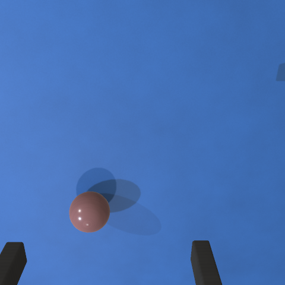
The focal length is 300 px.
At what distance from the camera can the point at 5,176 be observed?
0.796ft

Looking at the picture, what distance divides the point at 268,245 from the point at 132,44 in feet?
0.72

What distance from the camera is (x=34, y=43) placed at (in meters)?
0.20

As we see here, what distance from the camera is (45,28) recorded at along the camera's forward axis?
0.659ft

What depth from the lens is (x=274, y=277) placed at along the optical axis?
0.30m

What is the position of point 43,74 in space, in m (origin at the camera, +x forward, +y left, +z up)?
(0.213, 0.069, 0.048)

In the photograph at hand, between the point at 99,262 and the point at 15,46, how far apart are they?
0.20 meters

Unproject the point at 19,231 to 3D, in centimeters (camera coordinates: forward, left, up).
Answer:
(26.5, 10.6, -7.8)

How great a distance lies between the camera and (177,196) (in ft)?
0.85

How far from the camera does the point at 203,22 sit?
0.20m

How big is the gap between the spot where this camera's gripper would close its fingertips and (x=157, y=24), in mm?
151

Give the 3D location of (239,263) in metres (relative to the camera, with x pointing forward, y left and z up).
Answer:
(0.292, -0.094, -0.117)

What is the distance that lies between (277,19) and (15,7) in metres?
0.17

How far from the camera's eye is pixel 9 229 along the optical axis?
263 millimetres

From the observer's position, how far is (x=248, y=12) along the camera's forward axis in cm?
20.3

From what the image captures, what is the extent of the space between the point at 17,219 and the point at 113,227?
3.23 inches

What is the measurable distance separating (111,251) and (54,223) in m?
0.06

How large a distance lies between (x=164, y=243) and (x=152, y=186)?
63 mm

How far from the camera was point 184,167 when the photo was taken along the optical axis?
24.7 cm
